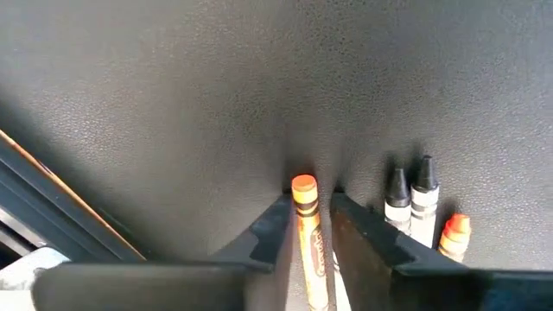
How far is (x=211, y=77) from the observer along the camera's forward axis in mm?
80

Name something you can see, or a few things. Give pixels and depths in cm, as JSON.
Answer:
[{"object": "thin orange paper-wrapped crayon", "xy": [304, 207], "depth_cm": 9.5}]

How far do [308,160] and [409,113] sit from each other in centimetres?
3.3

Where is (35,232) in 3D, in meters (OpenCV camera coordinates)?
(-0.092, 0.028, 0.105)

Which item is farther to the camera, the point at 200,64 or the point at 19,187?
the point at 19,187

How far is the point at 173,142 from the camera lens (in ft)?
0.31

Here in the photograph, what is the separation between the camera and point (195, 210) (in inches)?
4.41

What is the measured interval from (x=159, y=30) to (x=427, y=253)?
8.6 cm

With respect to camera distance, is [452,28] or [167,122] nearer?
[452,28]

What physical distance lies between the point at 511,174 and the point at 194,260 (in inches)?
5.00

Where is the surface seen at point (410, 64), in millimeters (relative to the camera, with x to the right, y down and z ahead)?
(33, -24, 70)

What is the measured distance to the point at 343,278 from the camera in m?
0.09

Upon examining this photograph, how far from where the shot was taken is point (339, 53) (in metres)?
0.07

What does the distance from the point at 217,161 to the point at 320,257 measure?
0.172 ft

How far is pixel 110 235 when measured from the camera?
0.401 feet

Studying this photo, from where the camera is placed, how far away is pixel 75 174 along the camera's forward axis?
11.1cm

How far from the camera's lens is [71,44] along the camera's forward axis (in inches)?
3.18
